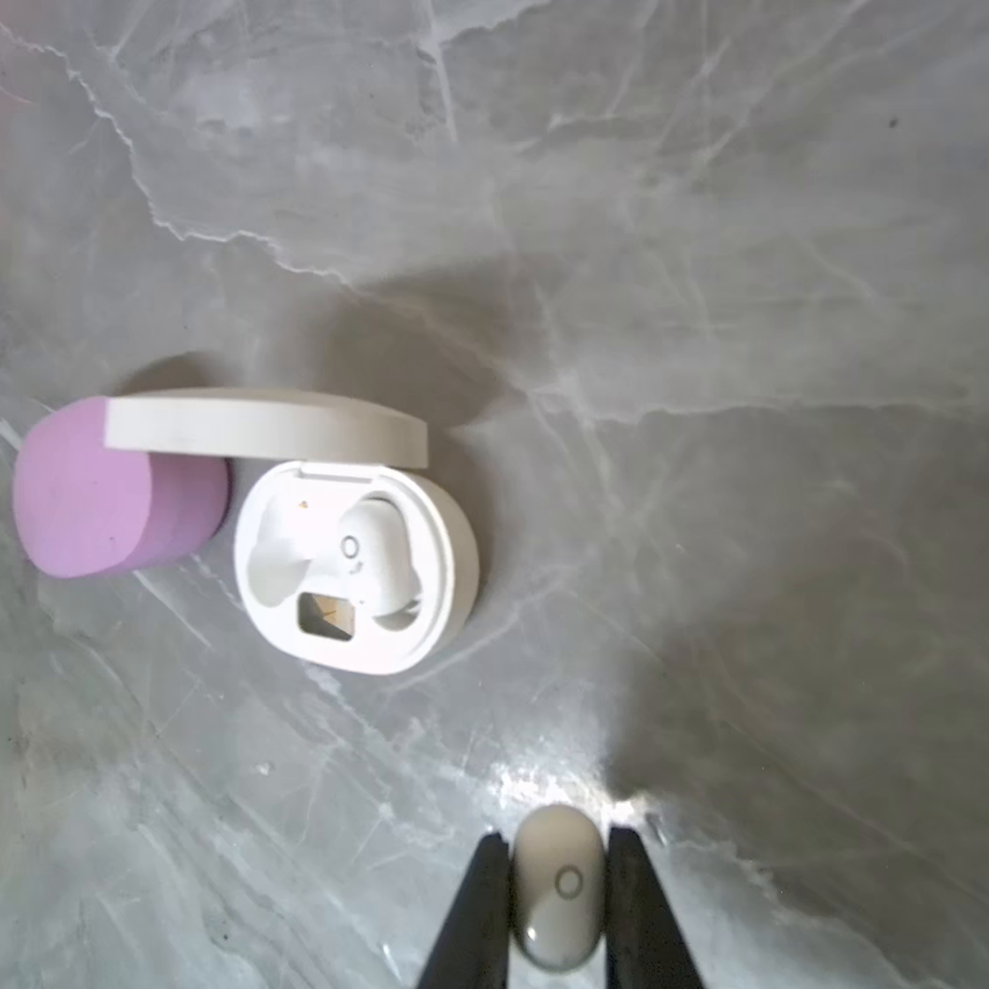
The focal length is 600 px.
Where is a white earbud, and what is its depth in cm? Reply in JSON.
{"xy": [375, 564], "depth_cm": 11.4}
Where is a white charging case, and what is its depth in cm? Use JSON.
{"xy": [346, 443], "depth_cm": 9.1}
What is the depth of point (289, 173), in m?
0.149
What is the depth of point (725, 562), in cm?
11.0
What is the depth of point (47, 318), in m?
0.194
